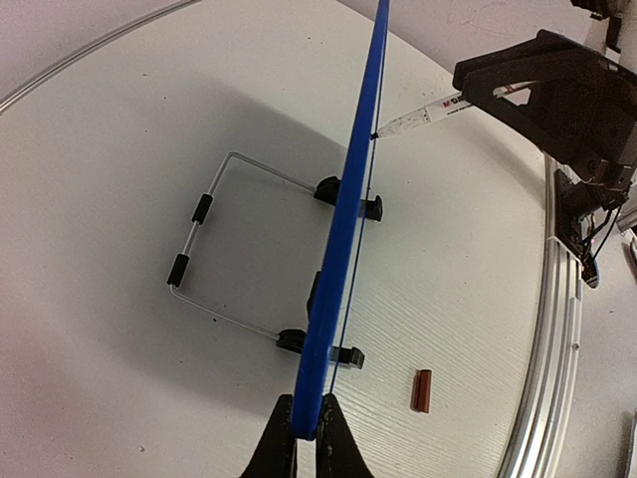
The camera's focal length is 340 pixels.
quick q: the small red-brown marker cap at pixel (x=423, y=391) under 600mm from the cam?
yep

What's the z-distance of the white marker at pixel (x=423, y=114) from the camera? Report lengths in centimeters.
16.4cm

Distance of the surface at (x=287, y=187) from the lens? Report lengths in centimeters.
34.7cm

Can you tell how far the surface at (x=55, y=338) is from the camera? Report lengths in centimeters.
21.3cm

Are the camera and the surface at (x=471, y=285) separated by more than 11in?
yep

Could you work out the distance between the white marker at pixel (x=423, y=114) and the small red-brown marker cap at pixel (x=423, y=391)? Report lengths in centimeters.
24.8cm

